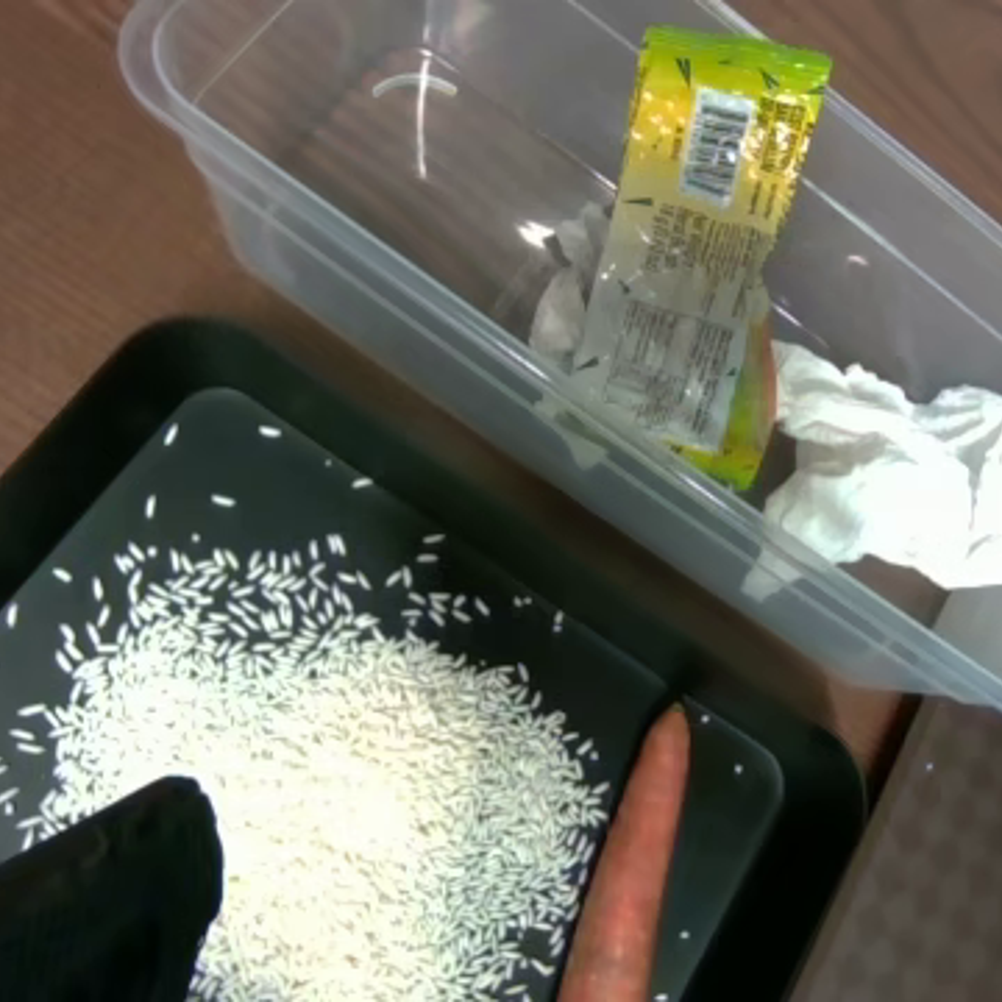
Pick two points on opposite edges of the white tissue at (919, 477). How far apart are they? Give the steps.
Physical size: about 6.2 cm
Edge pixels: (900, 563), (939, 395)
Size in pixels = sqrt((939 - 900)^2 + (563 - 395)^2) = 172 px
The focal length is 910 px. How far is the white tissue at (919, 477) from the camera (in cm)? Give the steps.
Depth = focal length * physical size / size in pixels = 910 * 6.2 / 172 = 32.8 cm
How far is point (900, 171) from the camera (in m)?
0.280
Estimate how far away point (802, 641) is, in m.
0.324
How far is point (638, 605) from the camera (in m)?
0.318
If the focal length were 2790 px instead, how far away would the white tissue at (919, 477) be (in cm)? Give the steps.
Depth = focal length * physical size / size in pixels = 2790 * 6.2 / 172 = 100.6 cm
